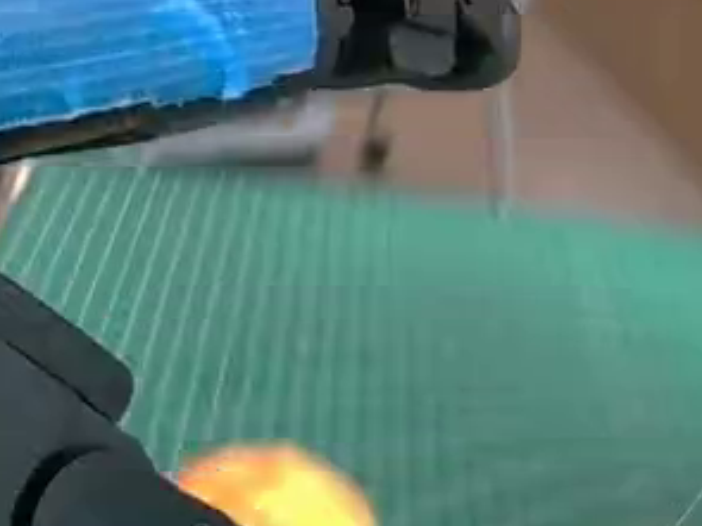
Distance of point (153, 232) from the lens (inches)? The camera is 15.8 in from point (153, 232).
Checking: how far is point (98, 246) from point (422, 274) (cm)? About 13.7 cm apart.
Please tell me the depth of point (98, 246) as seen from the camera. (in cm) That's 38.7 cm.
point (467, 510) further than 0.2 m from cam Yep.
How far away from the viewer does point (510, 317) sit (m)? Point (510, 317) sits about 0.387 m away.
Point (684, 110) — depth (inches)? Approximately 79.5 in.
